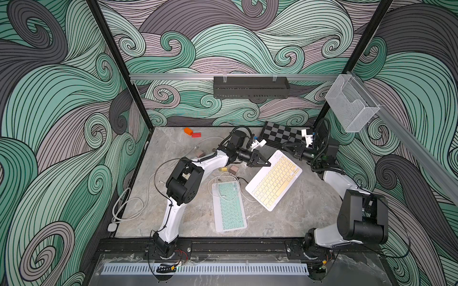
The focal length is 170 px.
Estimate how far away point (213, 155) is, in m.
0.658
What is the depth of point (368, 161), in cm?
82.6
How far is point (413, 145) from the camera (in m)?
0.597
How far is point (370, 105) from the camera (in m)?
0.778
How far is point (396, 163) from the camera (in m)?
0.694
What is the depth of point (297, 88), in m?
1.060
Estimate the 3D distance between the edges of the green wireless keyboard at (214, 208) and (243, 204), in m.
0.148
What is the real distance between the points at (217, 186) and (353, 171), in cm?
72.9
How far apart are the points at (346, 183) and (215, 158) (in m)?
0.428
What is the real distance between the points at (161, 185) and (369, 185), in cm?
104.5
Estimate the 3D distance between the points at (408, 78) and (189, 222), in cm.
107.9
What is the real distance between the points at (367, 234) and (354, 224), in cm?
3.5
